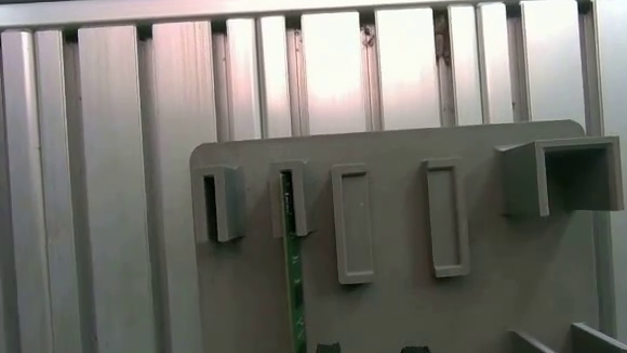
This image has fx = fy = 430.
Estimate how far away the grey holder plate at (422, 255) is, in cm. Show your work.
Real span ~ 20.5 cm
Edges: (201, 304), (594, 277)
Span in the image = sqrt((594 - 201)**2 + (304 - 277)**2) = 394 px
Depth = focal length * real span / span in the image = 430 * 20.5 / 394 = 22.4 cm
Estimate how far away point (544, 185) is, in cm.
18.4
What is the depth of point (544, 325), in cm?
22.2
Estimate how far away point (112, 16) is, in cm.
22.6
